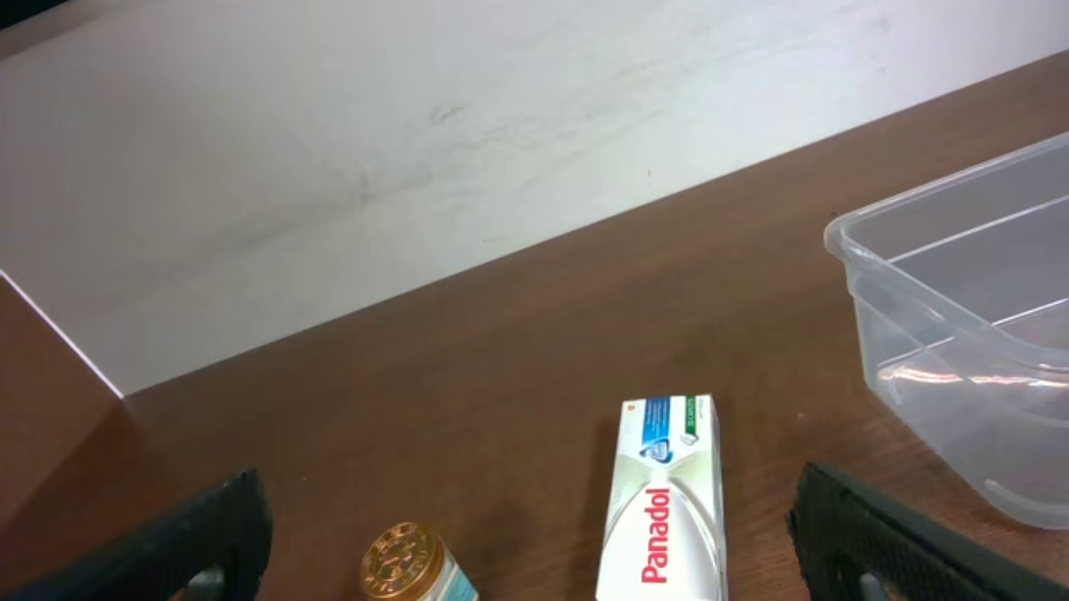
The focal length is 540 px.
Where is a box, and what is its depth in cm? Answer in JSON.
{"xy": [662, 550], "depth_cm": 23.3}
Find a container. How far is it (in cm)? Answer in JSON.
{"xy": [410, 570], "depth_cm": 22.9}
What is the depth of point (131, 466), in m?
0.518
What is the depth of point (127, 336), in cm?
63.9
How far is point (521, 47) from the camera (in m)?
0.539
